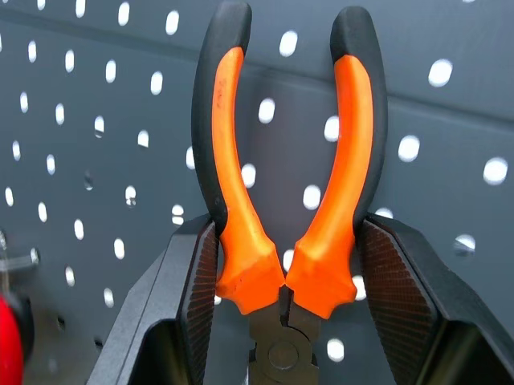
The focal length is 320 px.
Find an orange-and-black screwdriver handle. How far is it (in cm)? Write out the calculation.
Location: (318, 278)
Edges: (317, 315), (371, 18)
Size in the image = √((371 - 317)² + (315 - 18)²) = 302 px
Real size ≈ 8.7 cm
Distance = focal length × real size / size in the image = 320 × 8.7 / 302 = 9.2 cm
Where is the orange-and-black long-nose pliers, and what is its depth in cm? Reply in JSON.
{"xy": [284, 316], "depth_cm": 9.2}
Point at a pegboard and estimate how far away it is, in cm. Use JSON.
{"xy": [446, 182], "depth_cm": 9.6}
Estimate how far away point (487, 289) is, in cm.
9.5
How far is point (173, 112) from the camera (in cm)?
12.2
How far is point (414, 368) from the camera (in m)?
0.07
